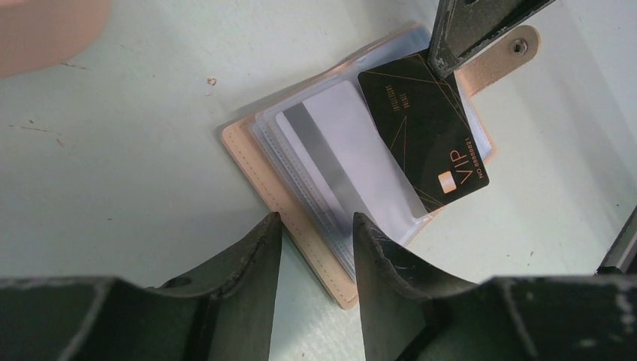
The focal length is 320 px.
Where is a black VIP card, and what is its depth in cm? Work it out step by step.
Location: (415, 104)
Opposite edges: (399, 59), (451, 200)
Apparent size = √((451 − 399)² + (200 − 59)²) = 150 px
True size ≈ 8.4 cm
Distance = focal length × true size / apparent size = 320 × 8.4 / 150 = 17.9 cm
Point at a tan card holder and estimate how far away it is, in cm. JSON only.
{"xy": [511, 52], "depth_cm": 19.7}
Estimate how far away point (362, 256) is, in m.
0.111
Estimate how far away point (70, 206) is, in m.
0.122
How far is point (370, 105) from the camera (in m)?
0.176
